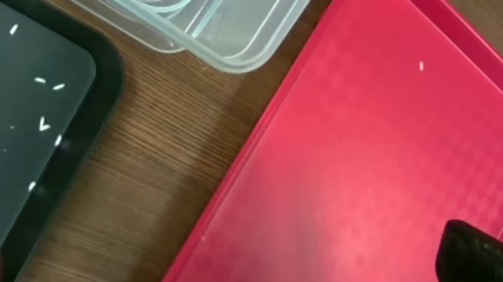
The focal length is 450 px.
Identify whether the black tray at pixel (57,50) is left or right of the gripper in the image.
For the black tray at pixel (57,50), it's left.

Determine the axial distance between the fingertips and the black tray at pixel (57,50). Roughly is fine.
Looks like 0.17 m.

